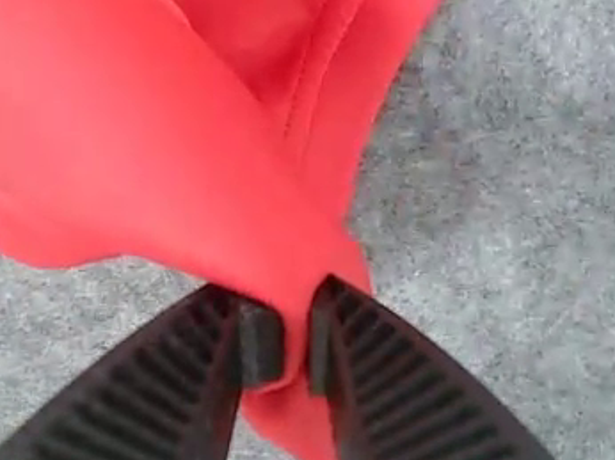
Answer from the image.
Would pixel (191, 210) be farther from the viewpoint than pixel (537, 194)? No.
Pixel (587, 43) vs pixel (429, 320): is the first one nearer the camera? Yes.
How far are pixel (429, 320) and pixel (587, 43) from each other in mm? 98
How far is pixel (191, 210) to pixel (587, 36) in mm? 141
Which of pixel (587, 36) and pixel (105, 107) is the camera farther from? pixel (587, 36)
If I'm looking through this camera, how far away is pixel (498, 23) in mm? 218
Estimate the distance that separates pixel (537, 194) and pixel (498, 23). In mm, please. 54
